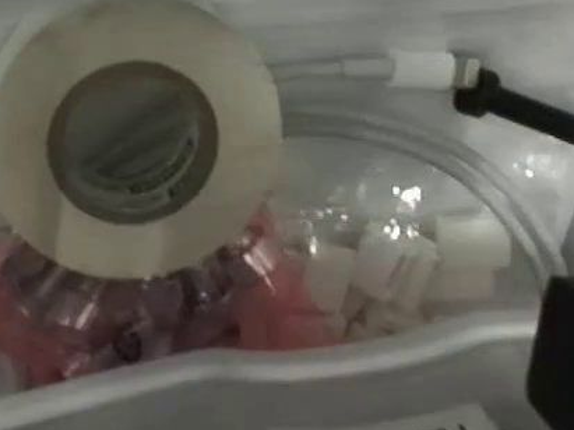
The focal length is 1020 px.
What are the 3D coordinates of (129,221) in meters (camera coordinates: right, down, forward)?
(-0.030, 0.001, 0.192)

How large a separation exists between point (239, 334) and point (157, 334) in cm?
1.7

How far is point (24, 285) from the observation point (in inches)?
8.25

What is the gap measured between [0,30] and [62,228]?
3.9 centimetres

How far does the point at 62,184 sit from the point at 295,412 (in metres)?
0.059

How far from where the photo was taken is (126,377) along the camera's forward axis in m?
0.191

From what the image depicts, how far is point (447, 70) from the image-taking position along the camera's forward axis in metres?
0.221

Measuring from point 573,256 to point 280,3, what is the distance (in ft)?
0.340

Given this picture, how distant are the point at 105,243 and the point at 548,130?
0.330ft

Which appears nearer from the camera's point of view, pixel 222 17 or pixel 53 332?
pixel 222 17

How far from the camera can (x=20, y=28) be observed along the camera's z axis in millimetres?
173

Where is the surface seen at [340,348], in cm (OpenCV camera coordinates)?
(1.0, 2.6, 20.4)

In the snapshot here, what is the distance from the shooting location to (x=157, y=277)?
213 millimetres

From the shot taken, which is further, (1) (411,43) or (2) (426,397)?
(1) (411,43)

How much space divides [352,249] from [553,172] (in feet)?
0.153

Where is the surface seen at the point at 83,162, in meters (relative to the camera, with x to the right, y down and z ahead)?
(-0.039, -0.010, 0.192)

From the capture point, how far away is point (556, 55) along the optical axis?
22.7 cm

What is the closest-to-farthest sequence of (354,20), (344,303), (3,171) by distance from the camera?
1. (3,171)
2. (354,20)
3. (344,303)

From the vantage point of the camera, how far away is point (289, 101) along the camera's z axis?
0.218 metres

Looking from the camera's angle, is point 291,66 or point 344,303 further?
point 344,303

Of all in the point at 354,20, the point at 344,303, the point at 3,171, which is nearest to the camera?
the point at 3,171

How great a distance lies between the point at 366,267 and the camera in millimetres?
240

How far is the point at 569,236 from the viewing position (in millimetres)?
257
